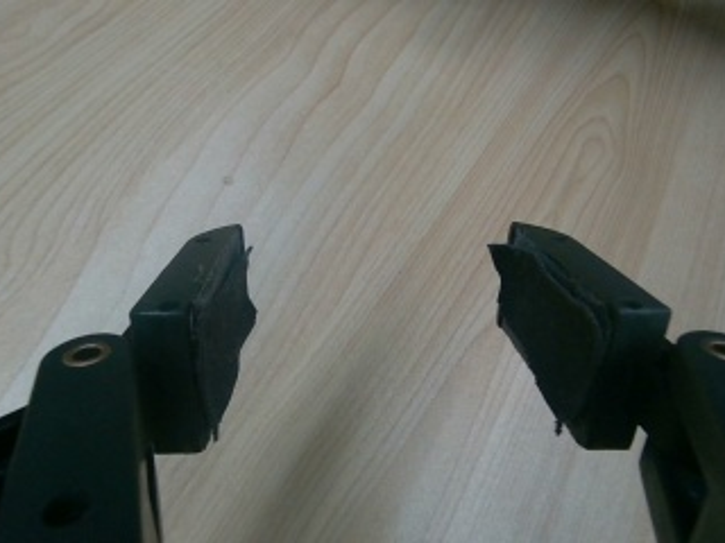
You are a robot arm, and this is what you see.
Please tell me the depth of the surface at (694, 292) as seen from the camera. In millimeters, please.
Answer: 193
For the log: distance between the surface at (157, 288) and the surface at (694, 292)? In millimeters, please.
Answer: 197
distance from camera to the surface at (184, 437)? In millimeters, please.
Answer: 79
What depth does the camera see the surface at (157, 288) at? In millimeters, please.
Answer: 80
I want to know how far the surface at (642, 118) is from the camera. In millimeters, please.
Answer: 236
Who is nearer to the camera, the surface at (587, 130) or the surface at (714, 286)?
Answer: surface at (714, 286)
